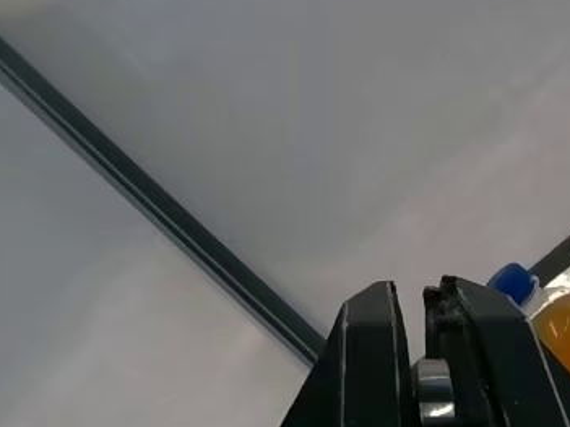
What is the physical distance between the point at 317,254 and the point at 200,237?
145mm

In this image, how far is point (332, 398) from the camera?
6.9 centimetres

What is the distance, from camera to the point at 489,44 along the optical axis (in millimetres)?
647

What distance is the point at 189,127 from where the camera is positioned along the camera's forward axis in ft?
2.496

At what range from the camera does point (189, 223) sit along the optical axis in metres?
0.798

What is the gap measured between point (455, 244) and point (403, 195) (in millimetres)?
85

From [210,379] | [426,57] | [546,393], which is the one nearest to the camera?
[546,393]

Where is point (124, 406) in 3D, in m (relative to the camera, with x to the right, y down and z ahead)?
(-0.210, 0.256, 0.868)

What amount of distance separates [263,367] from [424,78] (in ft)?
1.363

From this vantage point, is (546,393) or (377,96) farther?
(377,96)

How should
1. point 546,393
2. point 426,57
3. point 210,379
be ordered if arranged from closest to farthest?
1. point 546,393
2. point 426,57
3. point 210,379

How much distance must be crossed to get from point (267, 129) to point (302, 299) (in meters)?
0.219

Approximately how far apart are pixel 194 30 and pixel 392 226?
0.312m

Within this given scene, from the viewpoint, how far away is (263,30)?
2.297ft

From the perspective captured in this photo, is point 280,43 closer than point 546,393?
No

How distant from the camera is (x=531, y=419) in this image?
6.2cm

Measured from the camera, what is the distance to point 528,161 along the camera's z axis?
68.0 centimetres

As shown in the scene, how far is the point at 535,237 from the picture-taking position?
2.316 ft

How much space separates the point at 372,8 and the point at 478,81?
0.134m

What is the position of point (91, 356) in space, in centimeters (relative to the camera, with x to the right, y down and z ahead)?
(-24.7, 18.5, 85.2)

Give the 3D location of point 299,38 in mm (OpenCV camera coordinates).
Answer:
(17, -188, 693)

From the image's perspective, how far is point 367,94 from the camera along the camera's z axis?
2.285 feet
